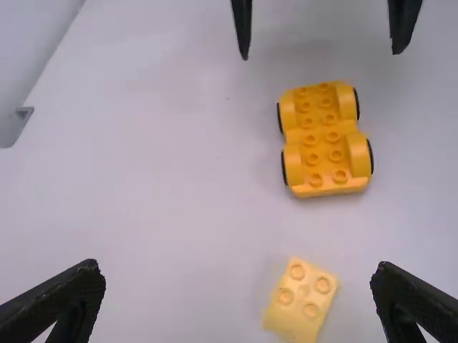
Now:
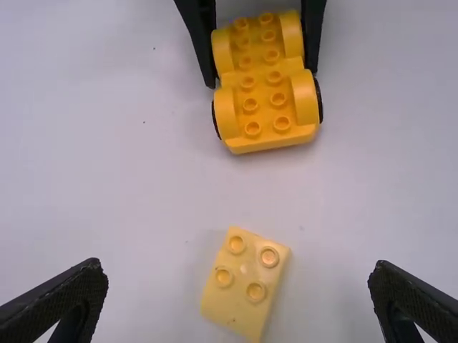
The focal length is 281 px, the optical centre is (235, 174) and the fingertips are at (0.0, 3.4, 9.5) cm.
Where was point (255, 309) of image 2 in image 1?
[310, 324]
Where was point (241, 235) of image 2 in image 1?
[301, 264]
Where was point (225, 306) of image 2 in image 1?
[285, 320]
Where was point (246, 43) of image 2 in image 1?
[308, 107]
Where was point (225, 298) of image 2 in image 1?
[286, 313]
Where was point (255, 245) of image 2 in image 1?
[312, 273]
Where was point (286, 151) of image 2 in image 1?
[342, 198]
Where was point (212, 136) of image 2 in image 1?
[278, 180]
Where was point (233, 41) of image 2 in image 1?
[297, 104]
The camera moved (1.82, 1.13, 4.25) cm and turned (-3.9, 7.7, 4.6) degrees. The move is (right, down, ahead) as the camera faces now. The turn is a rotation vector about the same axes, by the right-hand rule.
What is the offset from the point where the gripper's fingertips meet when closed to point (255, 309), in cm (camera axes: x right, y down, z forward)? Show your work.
Same point in image 1: (310, 324)
Lens distortion: small, but the point shifts too little to triangulate reliably
Depth by eye ≈ 12.4 cm
Right of the camera = (x - centre x) × depth / focal length = (255 - 235) × 12.4 / 281 = 0.9 cm
Down from the camera = (y - centre y) × depth / focal length = (309 - 174) × 12.4 / 281 = 6.0 cm
Offset = (right, down, depth) - fingertips = (0.9, 6.0, 12.4) - (0.0, 3.4, 9.5) = (0.9, 2.6, 2.9) cm
Is that point where the fingertips would close? no
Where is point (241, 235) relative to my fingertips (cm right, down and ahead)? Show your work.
Same point in image 1: (301, 264)
Lens distortion: small
Corrected for the turn = (301, 264) rotated by (3.9, -7.7, -4.6) degrees = (267, 238)
Shift in x = 267 - 241 = 26 px
Pixels from centre = 267 - 235 = 32 px
Depth = (focal length × move right - pixels from centre × move ahead) / shift = (281 × 1.82 - 32 × 4.25) / 26 = (511.42 - 136) / 26 = 375.42 / 26 = 14.4 cm
Right of the camera = (x - centre x) × depth / focal length = (241 - 235) × 14.4 / 281 = 0.3 cm
Down from the camera = (y - centre y) × depth / focal length = (235 - 174) × 14.4 / 281 = 3.1 cm
Offset = (right, down, depth) - fingertips = (0.3, 3.1, 14.4) - (0.0, 3.4, 9.5) = (0.3, -0.3, 4.9) cm
Is that point where the fingertips would close? no
